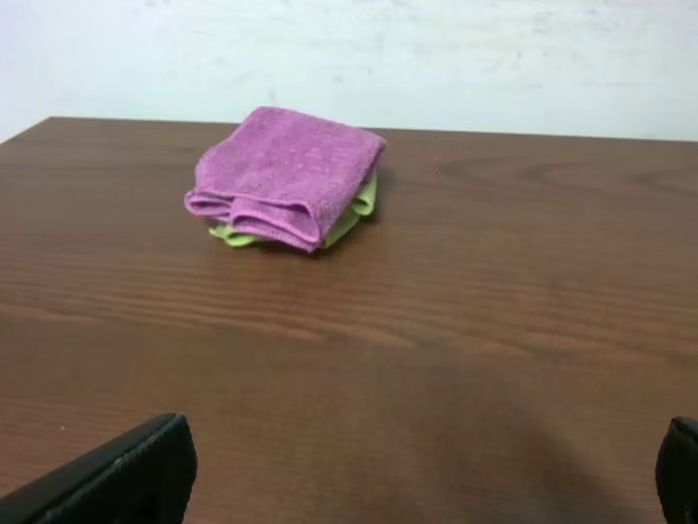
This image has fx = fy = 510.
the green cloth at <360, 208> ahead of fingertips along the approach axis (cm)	31.9
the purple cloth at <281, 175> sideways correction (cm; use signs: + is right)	-11.0
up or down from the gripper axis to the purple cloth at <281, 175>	down
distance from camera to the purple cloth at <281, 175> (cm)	39.5
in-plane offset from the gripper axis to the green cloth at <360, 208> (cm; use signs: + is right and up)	-5.0, -7.0
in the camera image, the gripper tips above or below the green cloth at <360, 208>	below
